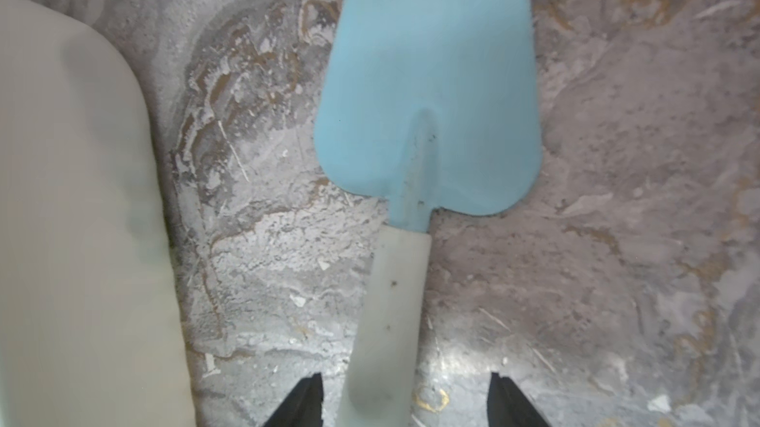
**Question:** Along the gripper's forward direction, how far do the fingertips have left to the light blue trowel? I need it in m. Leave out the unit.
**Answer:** 0.046

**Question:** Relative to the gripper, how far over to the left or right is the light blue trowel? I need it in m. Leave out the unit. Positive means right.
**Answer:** 0.006

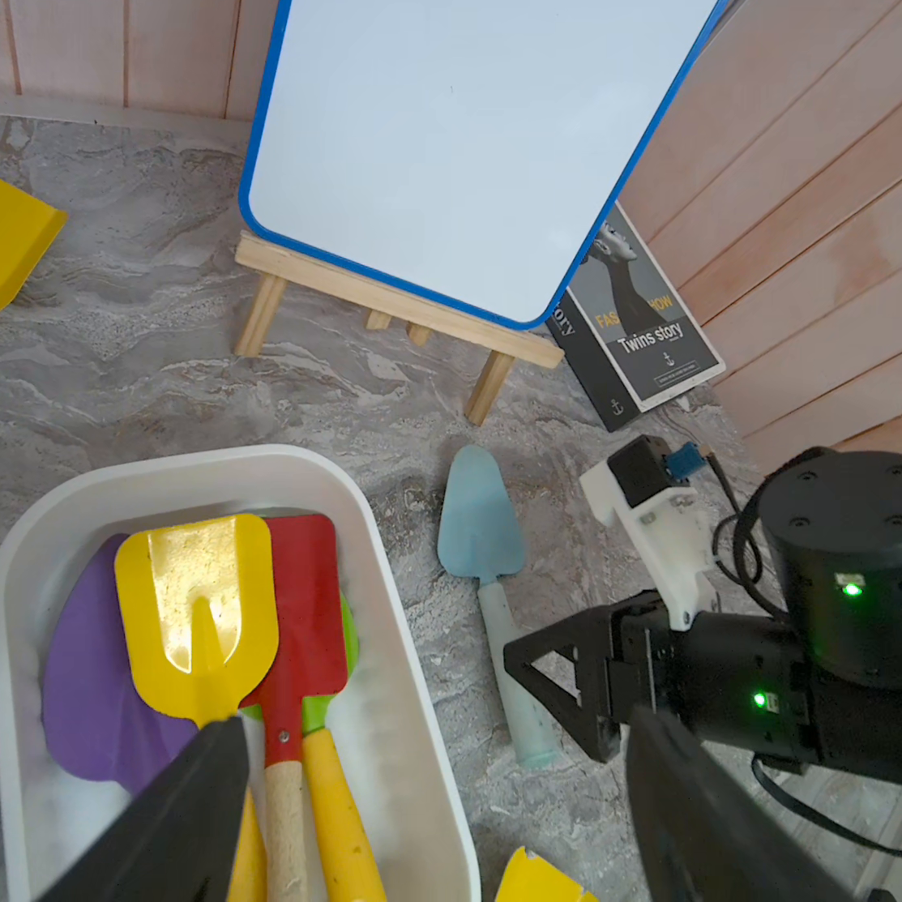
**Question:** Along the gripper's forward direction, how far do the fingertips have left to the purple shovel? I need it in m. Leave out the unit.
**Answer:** 0.098

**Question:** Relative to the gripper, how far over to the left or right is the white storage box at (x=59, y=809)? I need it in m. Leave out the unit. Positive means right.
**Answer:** -0.161

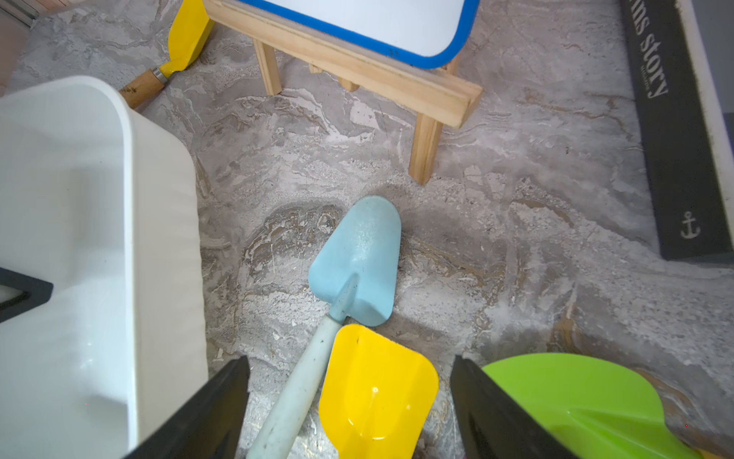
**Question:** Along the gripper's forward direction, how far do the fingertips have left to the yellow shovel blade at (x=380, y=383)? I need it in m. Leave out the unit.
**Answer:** 0.053

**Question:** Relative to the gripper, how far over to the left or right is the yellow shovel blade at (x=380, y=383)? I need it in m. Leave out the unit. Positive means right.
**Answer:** 0.019

